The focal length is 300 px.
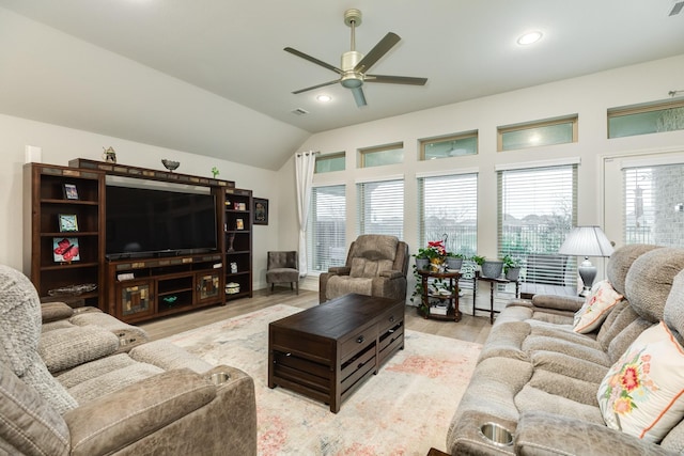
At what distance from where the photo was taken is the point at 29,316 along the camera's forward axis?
2.99 feet

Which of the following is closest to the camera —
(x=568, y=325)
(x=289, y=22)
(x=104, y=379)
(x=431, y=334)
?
(x=104, y=379)

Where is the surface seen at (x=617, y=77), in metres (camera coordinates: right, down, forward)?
(3.10, -1.70, 3.39)

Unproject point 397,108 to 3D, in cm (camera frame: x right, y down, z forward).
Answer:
(83, -180, 453)

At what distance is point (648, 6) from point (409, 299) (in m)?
3.95

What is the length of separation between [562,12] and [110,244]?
5123mm

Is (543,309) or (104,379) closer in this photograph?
(104,379)

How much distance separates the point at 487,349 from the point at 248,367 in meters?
1.89

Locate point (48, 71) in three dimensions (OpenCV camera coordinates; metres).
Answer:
(-2.88, -1.54, 2.96)

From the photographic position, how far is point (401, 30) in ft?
9.03

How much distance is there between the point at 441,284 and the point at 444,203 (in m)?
1.22

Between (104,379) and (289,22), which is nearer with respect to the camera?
(104,379)

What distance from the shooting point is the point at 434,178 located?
4617 mm

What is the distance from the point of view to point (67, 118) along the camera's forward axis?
3.44 m

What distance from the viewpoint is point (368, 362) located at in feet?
7.74

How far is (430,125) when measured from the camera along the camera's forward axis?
456 centimetres

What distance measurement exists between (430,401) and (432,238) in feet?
9.38

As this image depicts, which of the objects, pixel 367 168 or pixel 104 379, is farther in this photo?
pixel 367 168

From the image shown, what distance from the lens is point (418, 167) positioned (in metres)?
4.66

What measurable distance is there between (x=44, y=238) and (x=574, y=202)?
6164mm

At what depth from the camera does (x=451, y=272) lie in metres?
3.94

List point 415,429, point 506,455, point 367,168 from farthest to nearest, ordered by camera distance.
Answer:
point 367,168 > point 415,429 > point 506,455

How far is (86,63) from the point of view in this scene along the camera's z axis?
304cm
